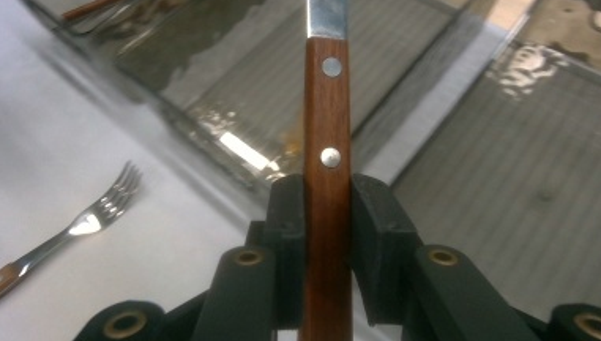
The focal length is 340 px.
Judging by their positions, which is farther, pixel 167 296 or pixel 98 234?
pixel 98 234

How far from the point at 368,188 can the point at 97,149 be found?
10.52 inches

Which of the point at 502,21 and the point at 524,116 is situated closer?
the point at 524,116

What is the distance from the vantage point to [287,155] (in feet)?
0.860

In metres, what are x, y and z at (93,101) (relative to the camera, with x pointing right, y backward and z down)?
(-0.183, -0.301, -0.061)

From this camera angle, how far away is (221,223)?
0.798ft

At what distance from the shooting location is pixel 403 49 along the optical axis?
0.987 ft

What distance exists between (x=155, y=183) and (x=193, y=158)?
3.4cm

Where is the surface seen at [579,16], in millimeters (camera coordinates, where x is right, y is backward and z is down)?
(226, -283, -125)

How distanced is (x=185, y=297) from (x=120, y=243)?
64 mm

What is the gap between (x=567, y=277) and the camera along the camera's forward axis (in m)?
0.211

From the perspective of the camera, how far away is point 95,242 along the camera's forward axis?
243 mm

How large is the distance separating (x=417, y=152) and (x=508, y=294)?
0.357ft

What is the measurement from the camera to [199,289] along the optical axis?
8.81 inches

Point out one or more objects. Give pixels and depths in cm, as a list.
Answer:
- knife [327, 147]: 8.7 cm

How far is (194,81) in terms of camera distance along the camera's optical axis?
28.8 cm

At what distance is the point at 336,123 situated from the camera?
8.7cm

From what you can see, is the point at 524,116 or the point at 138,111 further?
the point at 138,111
